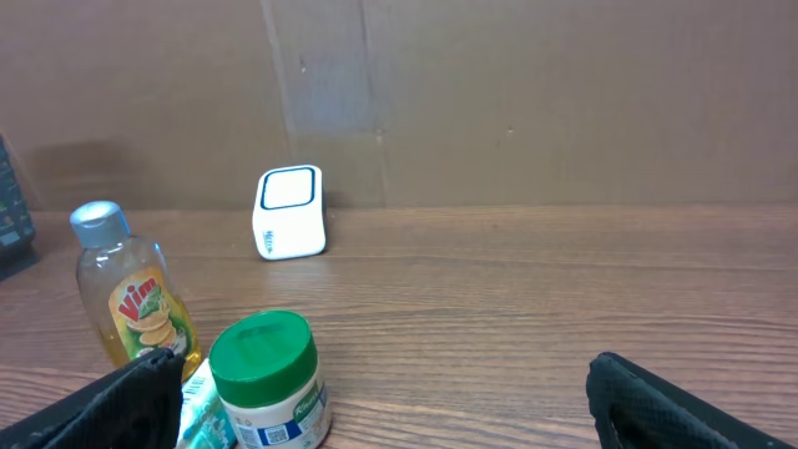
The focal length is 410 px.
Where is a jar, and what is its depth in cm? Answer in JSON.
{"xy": [266, 382], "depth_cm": 23.8}
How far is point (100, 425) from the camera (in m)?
0.069
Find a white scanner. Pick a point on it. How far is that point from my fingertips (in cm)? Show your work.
Where the fingertips would meet: at (394, 371), depth ~ 9.5 cm
White scanner: at (289, 213), depth ~ 51.8 cm
Forward = object depth - fingertip depth = 51.8 - 9.5 = 42.3 cm
Right of the fingertips ~ -13.5 cm
Down from the fingertips ~ -4.7 cm
Straight-line distance = sqrt(forward**2 + right**2 + down**2) = sqrt(42.3**2 + (-13.5)**2 + (-4.7)**2) = 44.7 cm
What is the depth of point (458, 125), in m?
0.581
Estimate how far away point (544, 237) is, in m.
0.516
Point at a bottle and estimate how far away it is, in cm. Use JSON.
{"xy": [131, 293], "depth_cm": 30.3}
